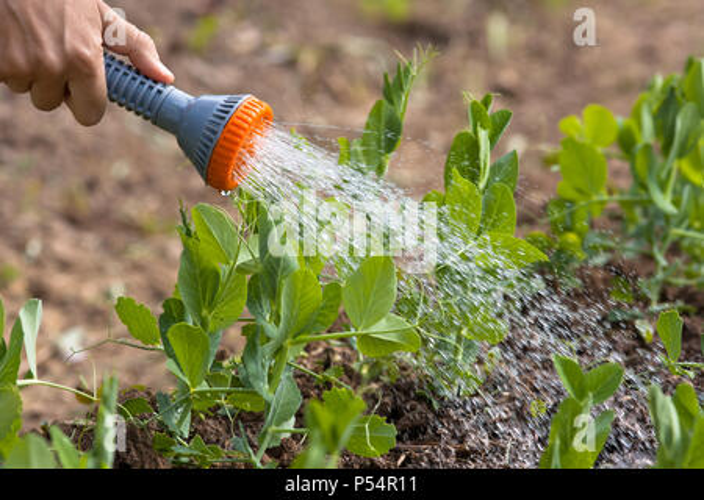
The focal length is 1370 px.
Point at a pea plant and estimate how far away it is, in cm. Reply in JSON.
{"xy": [477, 244], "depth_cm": 87.0}
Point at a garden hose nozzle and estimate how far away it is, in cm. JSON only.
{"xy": [194, 121], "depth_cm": 91.1}
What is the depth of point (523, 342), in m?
0.920
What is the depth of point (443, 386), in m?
0.897
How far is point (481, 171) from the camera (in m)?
0.885
